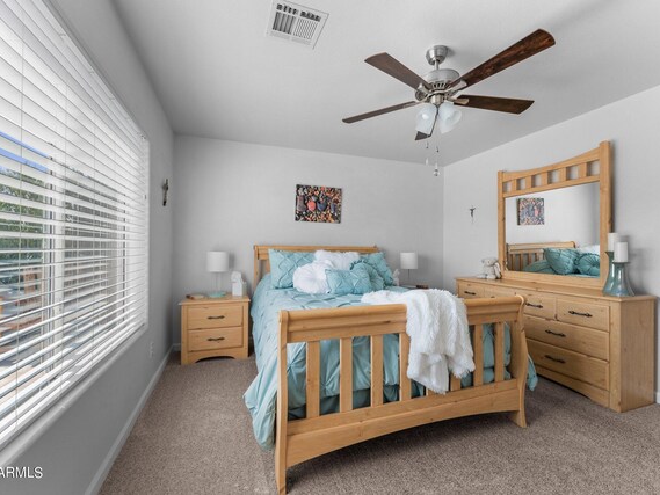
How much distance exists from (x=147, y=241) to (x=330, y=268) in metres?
1.60

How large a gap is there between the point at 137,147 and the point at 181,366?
77.6 inches

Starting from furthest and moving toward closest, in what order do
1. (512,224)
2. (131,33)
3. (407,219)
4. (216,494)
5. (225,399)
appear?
(407,219)
(512,224)
(225,399)
(131,33)
(216,494)

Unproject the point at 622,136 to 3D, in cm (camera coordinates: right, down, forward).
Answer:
(238, -91, 252)

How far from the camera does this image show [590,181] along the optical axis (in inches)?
104

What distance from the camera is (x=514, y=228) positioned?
11.1 ft

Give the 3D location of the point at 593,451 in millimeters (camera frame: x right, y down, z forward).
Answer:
(1479, 1147, 1736)

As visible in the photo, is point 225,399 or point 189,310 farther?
point 189,310

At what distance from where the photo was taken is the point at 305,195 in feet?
12.7

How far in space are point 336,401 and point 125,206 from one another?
1.76 metres

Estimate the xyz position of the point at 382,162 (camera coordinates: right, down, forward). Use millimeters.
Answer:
(716, -1162, 4245)

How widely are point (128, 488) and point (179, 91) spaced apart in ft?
8.46

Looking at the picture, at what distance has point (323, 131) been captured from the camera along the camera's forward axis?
3.25m

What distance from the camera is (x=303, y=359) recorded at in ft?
5.15

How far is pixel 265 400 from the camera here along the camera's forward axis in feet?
4.98

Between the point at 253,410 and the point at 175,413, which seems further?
the point at 175,413

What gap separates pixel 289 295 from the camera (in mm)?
2790

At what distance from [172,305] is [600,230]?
410cm

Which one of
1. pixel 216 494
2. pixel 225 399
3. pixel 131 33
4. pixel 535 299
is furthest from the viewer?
pixel 535 299

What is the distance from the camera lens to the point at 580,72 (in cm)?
212

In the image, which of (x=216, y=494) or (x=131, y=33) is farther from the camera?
(x=131, y=33)

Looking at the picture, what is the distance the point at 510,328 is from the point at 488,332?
0.50 ft

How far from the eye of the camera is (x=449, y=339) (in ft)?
5.48
